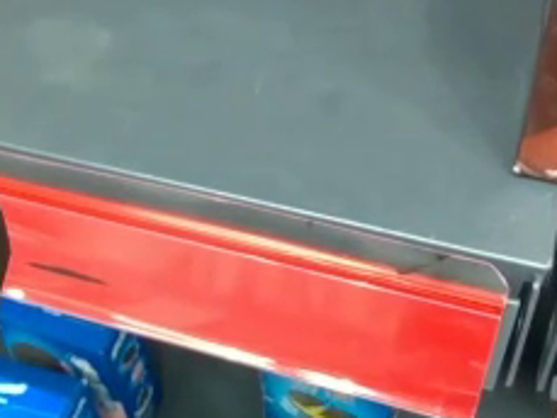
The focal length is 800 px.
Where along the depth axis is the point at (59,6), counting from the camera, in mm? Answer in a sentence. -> The point at (59,6) appears at a camera distance of 287 millimeters.
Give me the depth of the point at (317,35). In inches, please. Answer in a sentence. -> The point at (317,35) has a depth from the camera of 10.5 inches.
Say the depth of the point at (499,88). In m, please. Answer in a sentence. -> Measured from the camera, the point at (499,88) is 0.244 meters away.
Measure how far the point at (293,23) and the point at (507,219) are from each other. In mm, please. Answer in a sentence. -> The straight-line distance between the point at (293,23) and the point at (507,219) is 106 millimeters.
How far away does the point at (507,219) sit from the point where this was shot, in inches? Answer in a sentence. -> The point at (507,219) lies at roughly 8.2 inches from the camera.
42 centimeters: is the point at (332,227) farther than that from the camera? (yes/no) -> no
